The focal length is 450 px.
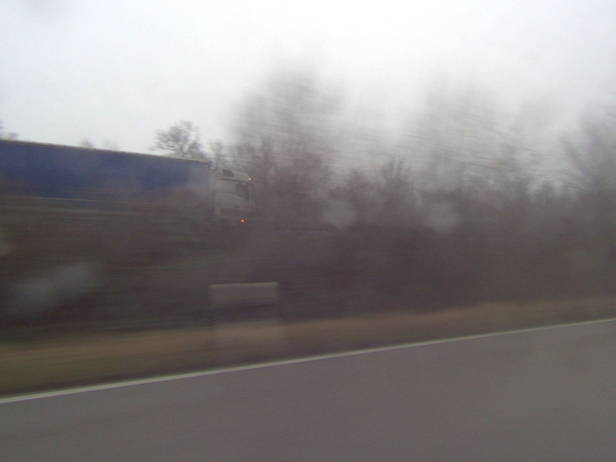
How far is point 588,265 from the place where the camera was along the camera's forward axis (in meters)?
17.6

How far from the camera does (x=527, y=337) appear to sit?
23.6 feet

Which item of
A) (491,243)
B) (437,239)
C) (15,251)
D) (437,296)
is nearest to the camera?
(15,251)

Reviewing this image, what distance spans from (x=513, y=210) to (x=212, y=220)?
447 inches

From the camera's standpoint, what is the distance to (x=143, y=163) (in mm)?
23524

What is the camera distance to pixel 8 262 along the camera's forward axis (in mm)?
8548

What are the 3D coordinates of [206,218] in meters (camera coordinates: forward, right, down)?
(12.64, -2.84, -0.34)

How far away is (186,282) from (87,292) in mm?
1895

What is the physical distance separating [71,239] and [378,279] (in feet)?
23.2

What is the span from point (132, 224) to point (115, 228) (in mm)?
376

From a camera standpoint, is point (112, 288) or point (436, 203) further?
point (436, 203)

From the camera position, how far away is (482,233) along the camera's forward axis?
589 inches

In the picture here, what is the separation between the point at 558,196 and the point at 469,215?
25.1 ft

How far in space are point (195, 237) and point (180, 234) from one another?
0.43 m

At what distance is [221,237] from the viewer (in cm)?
1280

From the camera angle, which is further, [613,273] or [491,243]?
[613,273]

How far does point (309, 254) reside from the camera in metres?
11.8

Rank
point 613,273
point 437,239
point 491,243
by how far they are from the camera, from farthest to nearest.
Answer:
point 613,273
point 491,243
point 437,239

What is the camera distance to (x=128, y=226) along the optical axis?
10.5m

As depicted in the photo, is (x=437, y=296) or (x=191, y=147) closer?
(x=437, y=296)

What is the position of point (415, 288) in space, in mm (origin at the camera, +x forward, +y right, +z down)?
(13140, 3112, 1597)

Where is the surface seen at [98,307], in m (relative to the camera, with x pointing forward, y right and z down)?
(9.07, -4.21, 1.47)

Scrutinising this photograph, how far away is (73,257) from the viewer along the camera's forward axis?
28.9 ft
